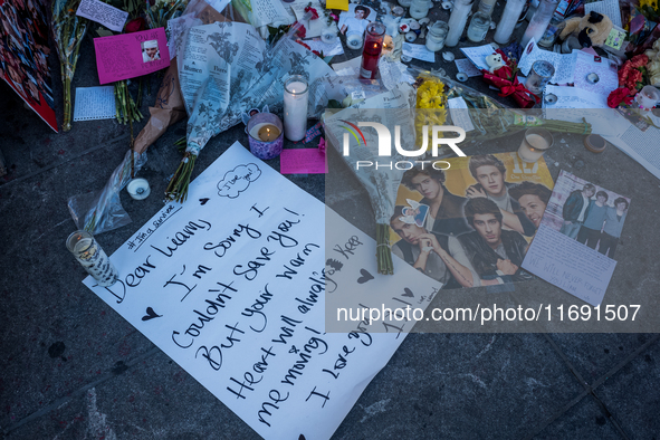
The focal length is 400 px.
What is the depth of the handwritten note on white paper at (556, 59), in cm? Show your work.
Edge pixels: (521, 55), (574, 74)
Physical size ≈ 21.5 cm
Size in pixels = √((574 − 521)² + (74 − 55)²) = 56 px
Distance from the camera = focal length × physical size / size in pixels = 400 × 21.5 / 56 = 153.6 cm
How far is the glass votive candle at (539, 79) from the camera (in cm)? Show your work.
Edge pixels: (548, 61), (529, 90)
Physical size ≈ 12.3 cm
Size in pixels = √((548 − 529)² + (90 − 61)²) = 35 px
Distance from the camera = focal length × physical size / size in pixels = 400 × 12.3 / 35 = 140.6 cm
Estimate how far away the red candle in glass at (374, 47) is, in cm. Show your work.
Edge pixels: (376, 21), (366, 78)
Physical size ≈ 18.5 cm
Size in pixels = √((376 − 366)² + (78 − 21)²) = 58 px
Distance from the camera = focal length × physical size / size in pixels = 400 × 18.5 / 58 = 127.6 cm
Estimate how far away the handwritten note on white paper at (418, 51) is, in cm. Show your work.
Edge pixels: (402, 48), (434, 55)
Physical size ≈ 12.8 cm
Size in pixels = √((434 − 402)² + (55 − 48)²) = 33 px
Distance from the camera = focal length × physical size / size in pixels = 400 × 12.8 / 33 = 155.2 cm
